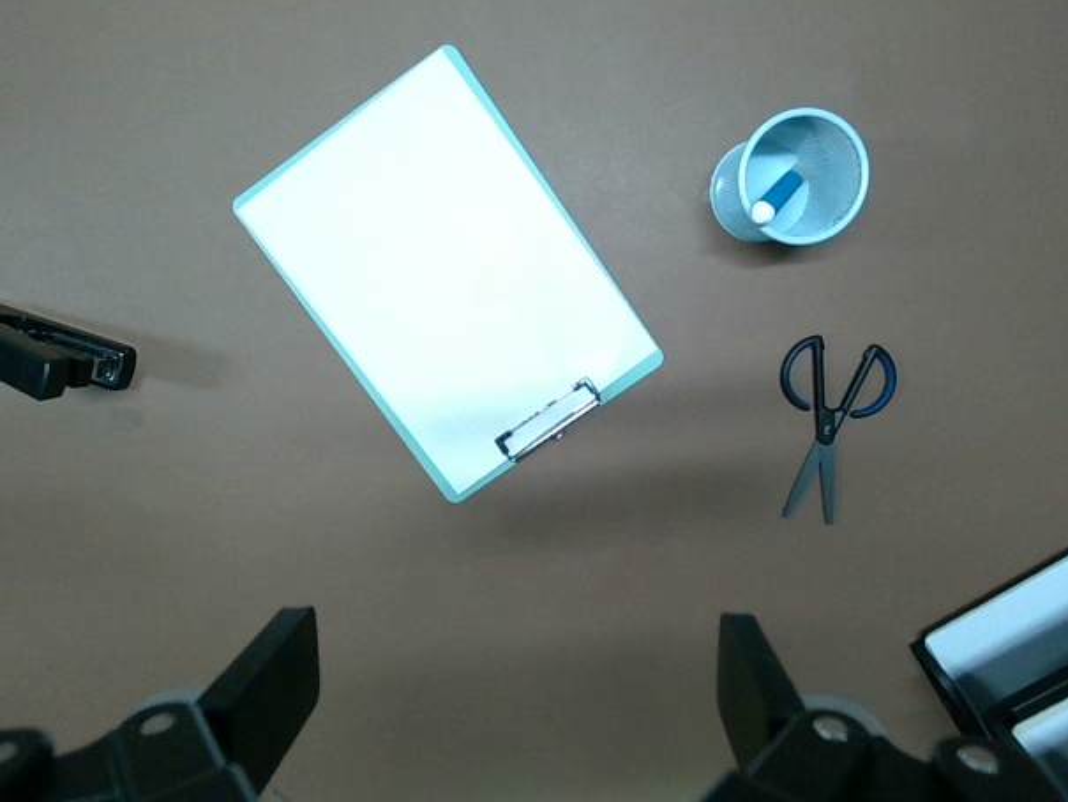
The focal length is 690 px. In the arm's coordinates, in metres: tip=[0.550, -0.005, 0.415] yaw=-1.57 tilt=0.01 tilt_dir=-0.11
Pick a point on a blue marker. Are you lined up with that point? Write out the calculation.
Blue marker: pixel (782, 191)
Going straight down, the gripper lands at: (551, 398)
Offset right in the picture ≈ 0.167 m
Offset up in the picture ≈ 0.155 m
Picture right, in the arm's axes = (cos(yaw), sin(yaw)) = (cos(-1.57), sin(-1.57)) = (0.001, -1.000)
Picture up, in the arm's axes = (-sin(yaw), cos(yaw)) = (1.000, 0.001)
Move = offset right * picture right + offset up * picture up = 0.167 * (0.001, -1.000) + 0.155 * (1.000, 0.001) = (0.155, -0.167) m
Goal = tip + move = (0.550, -0.005) + (0.155, -0.167) = (0.705, -0.172) m
Length of the move = sqrt(0.155^2 + (-0.167)^2) = 0.228 m
Lined up (within 0.02 m)? 0.228 >= 0.02, so no
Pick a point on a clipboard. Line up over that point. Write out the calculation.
Clipboard: pixel (413, 226)
Going straight down, the gripper lands at: (551, 398)
Offset right in the picture ≈ -0.109 m
Offset up in the picture ≈ 0.142 m
Picture right, in the arm's axes = (cos(yaw), sin(yaw)) = (cos(-1.57), sin(-1.57)) = (0.001, -1.000)
Picture up, in the arm's axes = (-sin(yaw), cos(yaw)) = (1.000, 0.001)
Move = offset right * picture right + offset up * picture up = -0.109 * (0.001, -1.000) + 0.142 * (1.000, 0.001) = (0.142, 0.109) m
Goal = tip + move = (0.550, -0.005) + (0.142, 0.109) = (0.692, 0.104) m
Length of the move = sqrt(0.142^2 + 0.109^2) = 0.179 m
Lined up to begin with (within 0.02 m)? 0.179 >= 0.02, so no
